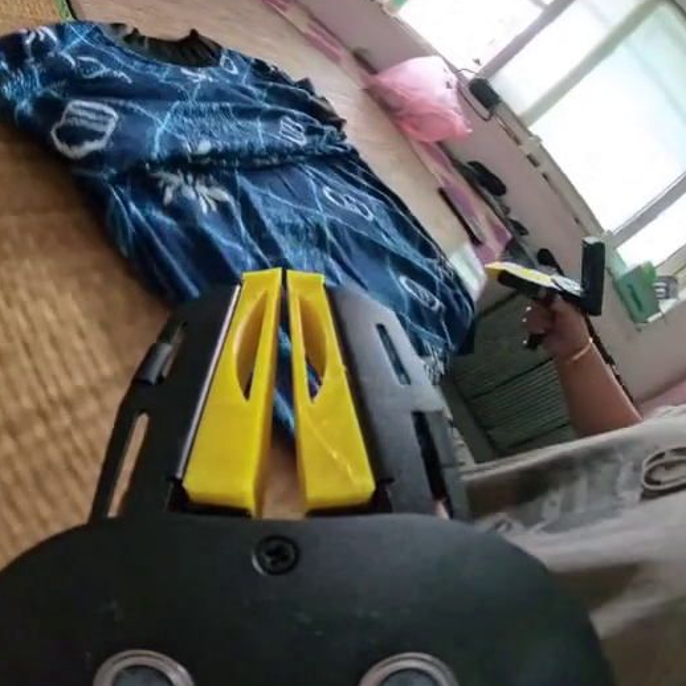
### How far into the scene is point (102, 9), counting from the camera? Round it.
Approx. 36 cm.

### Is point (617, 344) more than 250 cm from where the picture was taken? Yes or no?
No.

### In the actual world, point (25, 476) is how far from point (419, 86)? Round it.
Approx. 153 cm.

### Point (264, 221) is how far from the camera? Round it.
Approx. 39 cm.

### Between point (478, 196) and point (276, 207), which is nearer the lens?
Point (276, 207).

